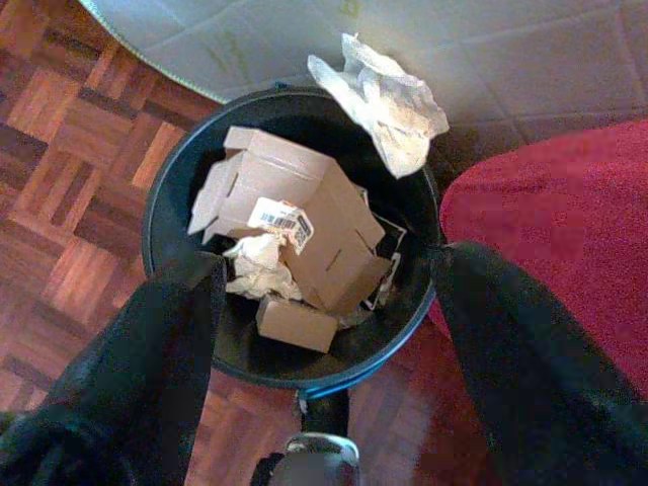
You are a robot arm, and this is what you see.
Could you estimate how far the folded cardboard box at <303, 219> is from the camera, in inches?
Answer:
21.5 inches.
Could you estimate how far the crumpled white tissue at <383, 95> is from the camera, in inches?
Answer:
15.6 inches.
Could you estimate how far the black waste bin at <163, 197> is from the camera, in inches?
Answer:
16.5 inches.
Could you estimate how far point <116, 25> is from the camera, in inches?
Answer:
24.4 inches.
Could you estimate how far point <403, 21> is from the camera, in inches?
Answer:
13.2 inches.
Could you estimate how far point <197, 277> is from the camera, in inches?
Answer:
3.1 inches.
